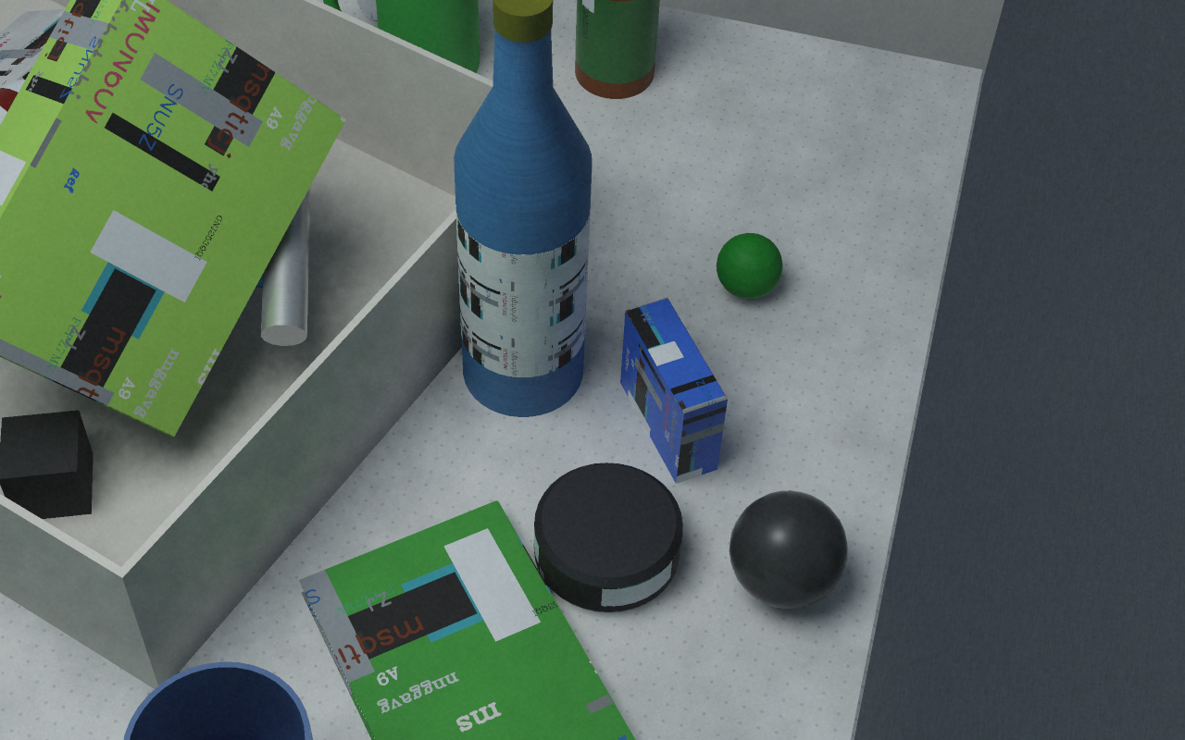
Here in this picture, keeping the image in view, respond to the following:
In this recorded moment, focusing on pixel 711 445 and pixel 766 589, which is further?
pixel 711 445

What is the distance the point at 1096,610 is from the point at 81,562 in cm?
123.5

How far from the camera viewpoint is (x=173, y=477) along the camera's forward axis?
1.07m

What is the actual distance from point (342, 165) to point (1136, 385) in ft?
3.74

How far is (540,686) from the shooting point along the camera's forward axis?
980 mm

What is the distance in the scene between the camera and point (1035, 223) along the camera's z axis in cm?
219.3

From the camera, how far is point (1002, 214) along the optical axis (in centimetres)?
220.1

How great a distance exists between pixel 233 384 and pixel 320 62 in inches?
9.20

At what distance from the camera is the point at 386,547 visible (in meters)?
1.03

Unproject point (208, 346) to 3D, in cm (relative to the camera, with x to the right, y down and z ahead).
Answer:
(-22.2, -1.4, 104.1)

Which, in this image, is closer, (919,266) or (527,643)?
(527,643)

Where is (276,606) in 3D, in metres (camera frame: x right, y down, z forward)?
(-0.180, 0.134, 1.023)

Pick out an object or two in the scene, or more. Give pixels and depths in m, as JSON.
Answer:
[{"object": "ball", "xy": [788, 549], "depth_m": 0.985}, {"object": "bottle", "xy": [522, 227], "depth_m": 0.975}]

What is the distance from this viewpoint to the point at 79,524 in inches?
41.34

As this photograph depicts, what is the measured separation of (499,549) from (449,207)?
0.28 m

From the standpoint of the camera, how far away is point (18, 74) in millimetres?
1146

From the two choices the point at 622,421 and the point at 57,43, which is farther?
the point at 622,421

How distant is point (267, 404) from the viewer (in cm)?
110.8
